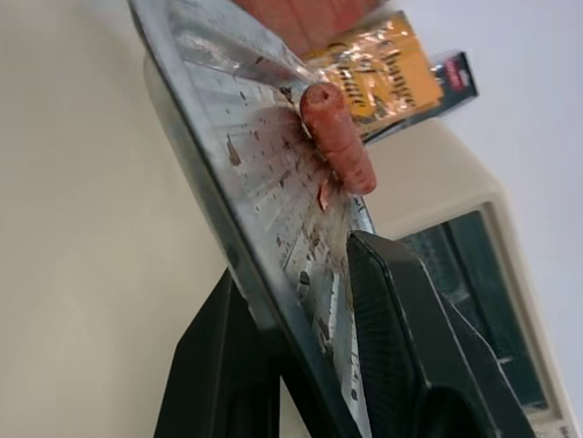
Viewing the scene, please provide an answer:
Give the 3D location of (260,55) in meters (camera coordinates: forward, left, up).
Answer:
(0.121, 0.008, 0.044)

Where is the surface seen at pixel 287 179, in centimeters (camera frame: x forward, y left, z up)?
(10.9, 0.1, 0.9)

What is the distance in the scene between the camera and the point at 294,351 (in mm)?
65

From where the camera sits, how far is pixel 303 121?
0.451ft

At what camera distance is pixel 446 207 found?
34.8 centimetres

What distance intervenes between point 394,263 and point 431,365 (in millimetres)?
20

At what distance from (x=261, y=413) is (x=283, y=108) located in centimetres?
8.5

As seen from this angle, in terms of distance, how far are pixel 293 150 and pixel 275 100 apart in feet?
0.052

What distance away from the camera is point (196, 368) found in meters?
0.063

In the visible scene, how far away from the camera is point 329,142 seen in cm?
13.8

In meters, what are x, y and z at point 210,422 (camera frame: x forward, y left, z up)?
(0.058, 0.010, -0.026)

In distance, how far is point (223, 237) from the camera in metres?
0.063

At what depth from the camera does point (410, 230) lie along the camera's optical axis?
35.5 cm

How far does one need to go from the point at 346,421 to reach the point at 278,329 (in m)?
0.017

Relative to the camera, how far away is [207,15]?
3.75 inches

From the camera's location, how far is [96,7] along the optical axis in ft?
0.809

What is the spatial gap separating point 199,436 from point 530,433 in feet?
0.137
